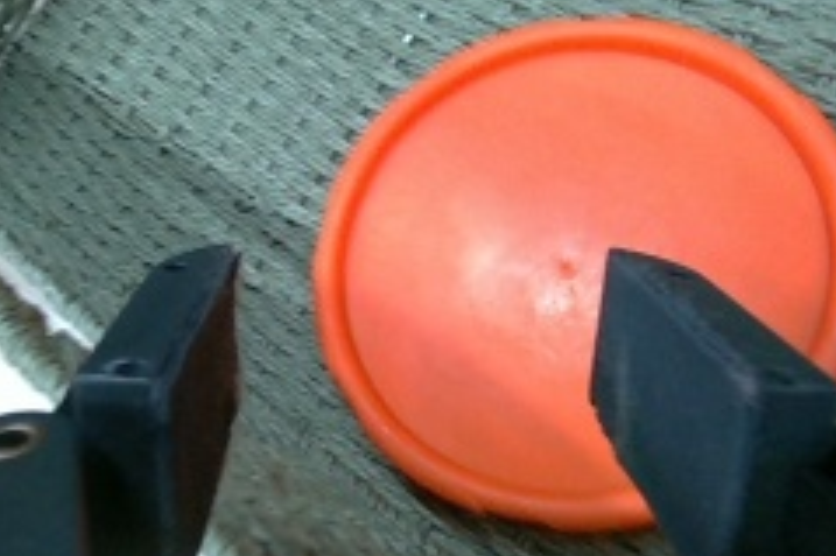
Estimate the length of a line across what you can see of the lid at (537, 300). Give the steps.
True size ≈ 14.8 cm
Edge pixels: (365, 430), (807, 98)
Size in pixels = √((807 - 365)² + (430 - 98)²) = 553 px
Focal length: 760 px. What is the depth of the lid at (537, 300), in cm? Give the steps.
Distance from the camera = focal length × true size / size in pixels = 760 × 14.8 / 553 = 20.3 cm
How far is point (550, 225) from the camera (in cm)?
21.7
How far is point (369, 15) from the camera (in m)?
0.292
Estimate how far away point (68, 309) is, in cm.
21.9
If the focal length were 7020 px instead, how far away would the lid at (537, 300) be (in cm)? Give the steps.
Distance from the camera = focal length × true size / size in pixels = 7020 × 14.8 / 553 = 187.9 cm
